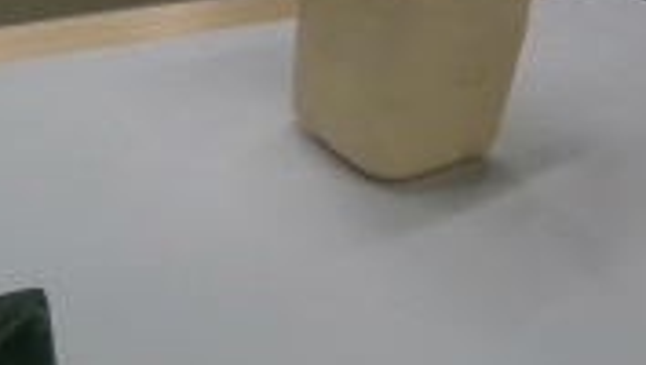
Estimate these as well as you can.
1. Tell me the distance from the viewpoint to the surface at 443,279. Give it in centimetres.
I'd estimate 30.0cm.
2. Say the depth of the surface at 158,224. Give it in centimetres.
It's about 31.1cm away.
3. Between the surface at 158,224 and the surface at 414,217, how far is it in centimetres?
Approximately 10.6cm.
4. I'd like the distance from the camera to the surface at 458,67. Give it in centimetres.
It's roughly 33.2cm from the lens.
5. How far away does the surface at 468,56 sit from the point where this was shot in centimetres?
I'd estimate 33.2cm.
